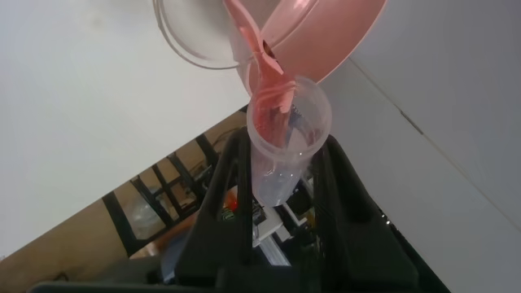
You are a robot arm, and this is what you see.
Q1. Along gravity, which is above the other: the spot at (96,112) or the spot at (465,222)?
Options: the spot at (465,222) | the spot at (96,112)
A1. the spot at (465,222)

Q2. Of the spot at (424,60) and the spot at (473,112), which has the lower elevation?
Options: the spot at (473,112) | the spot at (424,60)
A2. the spot at (424,60)

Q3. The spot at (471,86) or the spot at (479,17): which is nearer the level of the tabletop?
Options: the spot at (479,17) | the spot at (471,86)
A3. the spot at (479,17)

